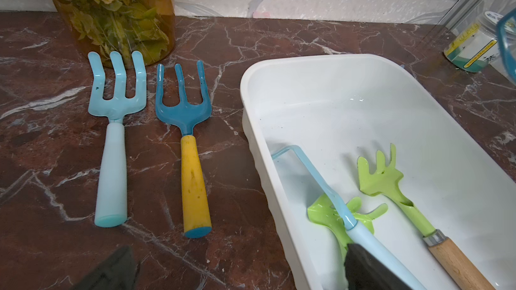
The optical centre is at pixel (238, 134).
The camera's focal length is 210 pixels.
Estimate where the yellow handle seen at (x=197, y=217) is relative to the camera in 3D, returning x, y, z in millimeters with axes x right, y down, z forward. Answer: (-38, 70, 193)
